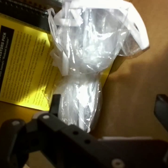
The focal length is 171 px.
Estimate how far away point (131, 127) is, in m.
0.22
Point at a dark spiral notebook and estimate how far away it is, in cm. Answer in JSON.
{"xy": [19, 14], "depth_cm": 28.9}
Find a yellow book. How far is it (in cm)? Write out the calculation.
Pixel: (19, 65)
Endpoints: (14, 104), (32, 26)
Span in the image = sqrt((32 - 14)**2 + (104 - 26)**2) = 80 px
Real span ~ 14.4 cm
Distance = focal length * real span / span in the image = 171 * 14.4 / 80 = 30.8 cm
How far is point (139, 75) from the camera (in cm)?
23.5
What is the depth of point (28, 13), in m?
0.29
